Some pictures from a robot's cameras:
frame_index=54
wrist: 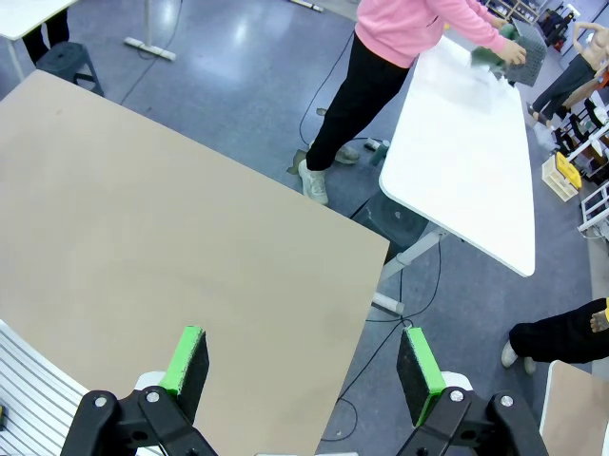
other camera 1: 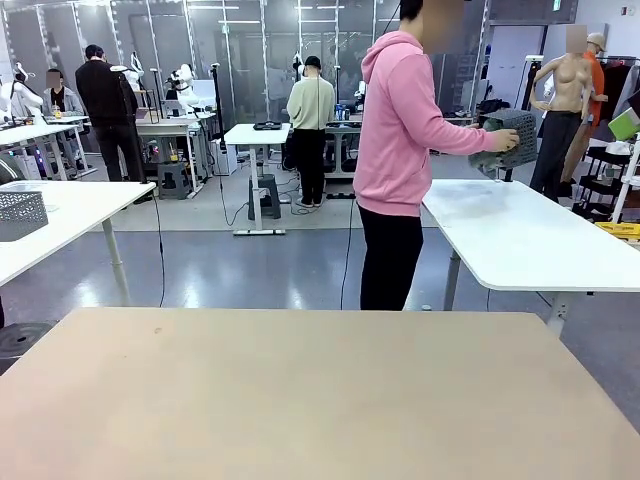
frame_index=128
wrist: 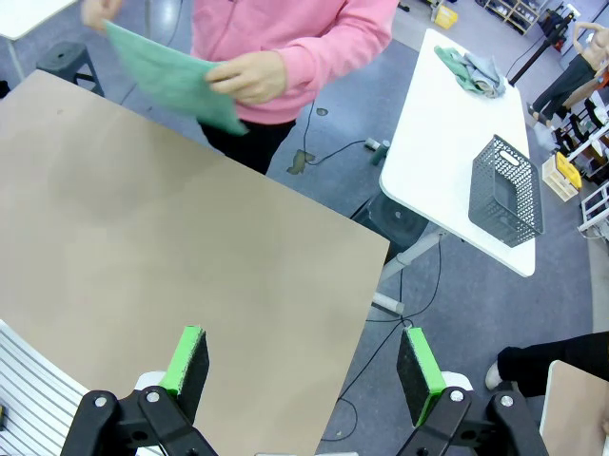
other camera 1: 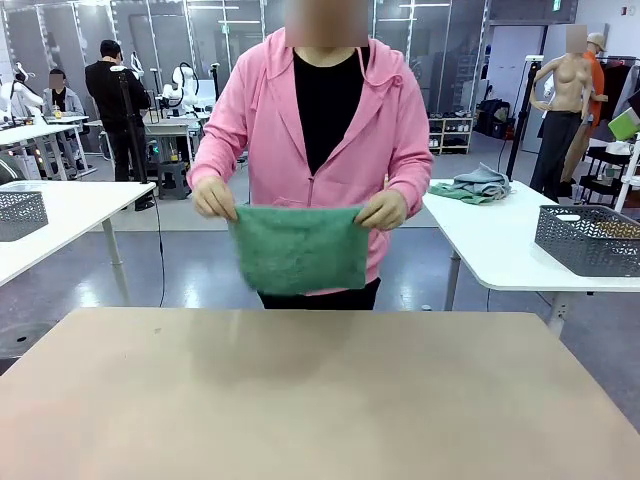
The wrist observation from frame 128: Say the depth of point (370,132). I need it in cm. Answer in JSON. {"estimate_cm": 224.5}
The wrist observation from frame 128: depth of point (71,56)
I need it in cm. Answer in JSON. {"estimate_cm": 138.9}
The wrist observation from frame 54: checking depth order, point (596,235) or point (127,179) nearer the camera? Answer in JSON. {"estimate": "point (127,179)"}
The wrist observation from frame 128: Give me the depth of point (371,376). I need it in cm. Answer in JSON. {"estimate_cm": 155.5}
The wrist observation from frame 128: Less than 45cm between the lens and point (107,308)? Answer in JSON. {"estimate": false}
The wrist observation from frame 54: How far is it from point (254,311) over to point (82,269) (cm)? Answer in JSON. {"estimate_cm": 36.7}
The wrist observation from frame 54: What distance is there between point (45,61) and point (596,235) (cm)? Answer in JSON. {"estimate_cm": 473.9}
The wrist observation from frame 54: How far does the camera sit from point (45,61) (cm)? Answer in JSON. {"estimate_cm": 132.9}
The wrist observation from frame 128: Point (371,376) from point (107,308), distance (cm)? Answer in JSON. {"estimate_cm": 132.1}
